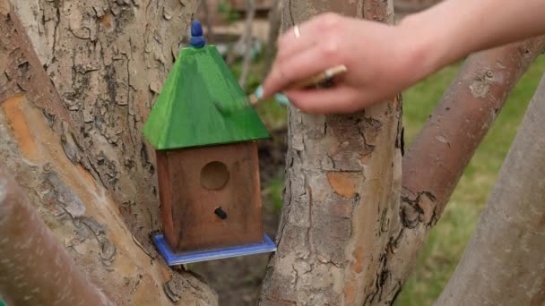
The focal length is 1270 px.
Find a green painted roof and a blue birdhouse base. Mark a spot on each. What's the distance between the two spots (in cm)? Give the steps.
Green painted roof: at (198, 106), depth ≈ 121.4 cm
Blue birdhouse base: at (211, 252), depth ≈ 126.7 cm
Offset in the image plane ≈ 14.4 cm
Depth offset = 126.7 - 121.4 = 5.3 cm
Total distance = √(offset in the image plane² + depth offset²) = √(14.4² + 5.3²) = 15.3 cm
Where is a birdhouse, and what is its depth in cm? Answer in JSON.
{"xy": [205, 161], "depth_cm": 124.6}
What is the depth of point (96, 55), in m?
1.28
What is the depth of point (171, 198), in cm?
124.1
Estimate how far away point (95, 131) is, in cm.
126.8
